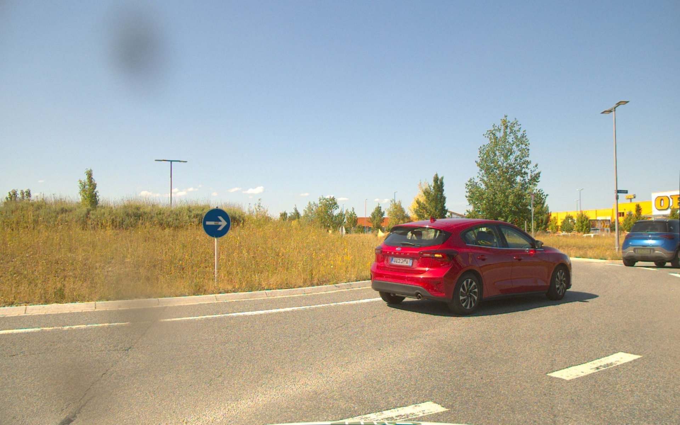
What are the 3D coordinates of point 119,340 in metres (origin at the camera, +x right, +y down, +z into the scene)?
(-2.77, 1.54, 7.01)

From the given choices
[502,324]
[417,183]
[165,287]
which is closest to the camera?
[502,324]

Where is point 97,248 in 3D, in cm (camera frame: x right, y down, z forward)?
(-577, 86, 1330)

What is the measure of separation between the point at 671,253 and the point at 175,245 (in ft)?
51.4

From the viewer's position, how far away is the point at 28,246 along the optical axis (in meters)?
12.9

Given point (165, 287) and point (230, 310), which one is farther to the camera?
point (165, 287)

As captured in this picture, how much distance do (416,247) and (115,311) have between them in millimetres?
4866

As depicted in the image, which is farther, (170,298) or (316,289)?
(316,289)

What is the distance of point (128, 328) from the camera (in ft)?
25.8

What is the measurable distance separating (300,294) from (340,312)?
2339 millimetres

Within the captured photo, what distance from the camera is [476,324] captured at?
7.95 metres

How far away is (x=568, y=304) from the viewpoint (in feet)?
32.1

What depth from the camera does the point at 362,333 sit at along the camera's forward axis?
7.50 meters

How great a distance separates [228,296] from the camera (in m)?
10.4

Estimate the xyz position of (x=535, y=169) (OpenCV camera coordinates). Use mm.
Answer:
(17178, -3448, 51803)

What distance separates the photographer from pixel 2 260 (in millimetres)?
12100

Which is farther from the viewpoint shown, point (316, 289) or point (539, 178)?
point (539, 178)

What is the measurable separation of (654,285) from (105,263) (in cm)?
1242

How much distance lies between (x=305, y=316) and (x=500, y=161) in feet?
150

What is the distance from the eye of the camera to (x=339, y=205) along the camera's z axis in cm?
7560

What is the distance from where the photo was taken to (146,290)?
34.4ft

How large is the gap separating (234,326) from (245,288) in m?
3.45

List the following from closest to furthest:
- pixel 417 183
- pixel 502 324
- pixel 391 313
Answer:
pixel 502 324 → pixel 391 313 → pixel 417 183
